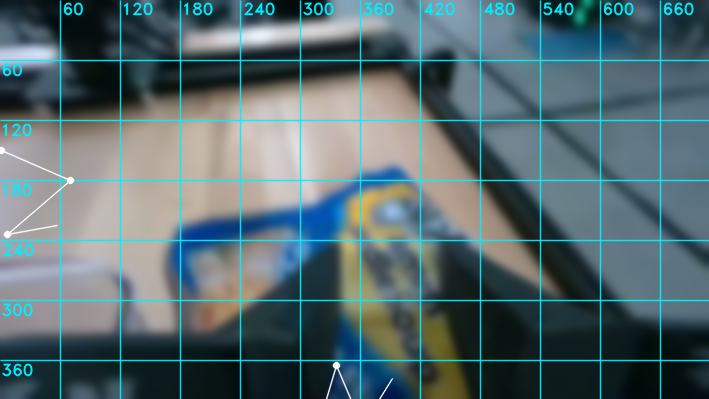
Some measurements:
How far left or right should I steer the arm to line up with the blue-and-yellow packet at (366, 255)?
0.6 centimetres left, approximately.
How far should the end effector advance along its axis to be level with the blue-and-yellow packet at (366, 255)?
2.8 centimetres forward.
